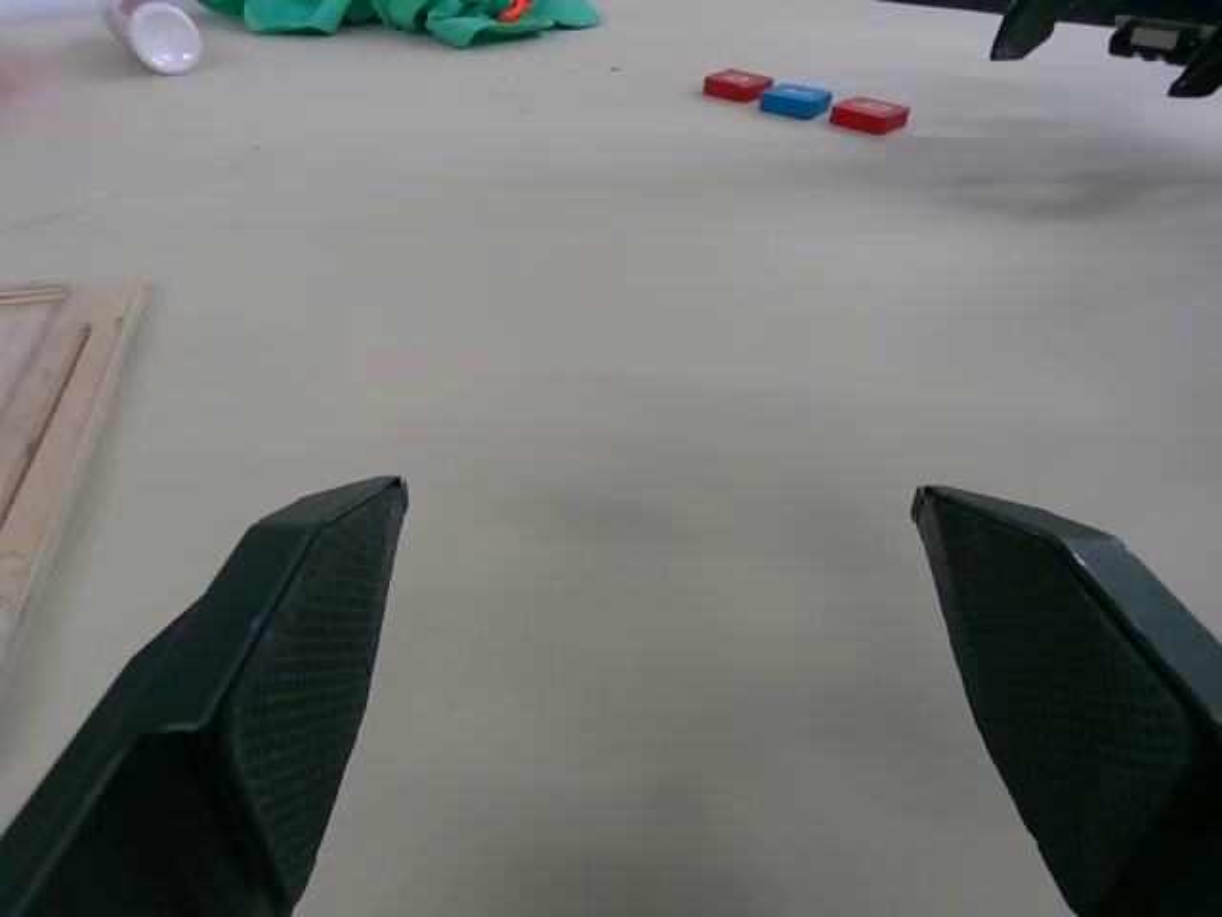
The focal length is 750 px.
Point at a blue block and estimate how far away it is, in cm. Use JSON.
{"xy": [787, 100], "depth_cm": 37.2}
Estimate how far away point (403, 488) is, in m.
0.10
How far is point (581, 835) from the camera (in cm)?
10.0
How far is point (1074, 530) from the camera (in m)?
0.07
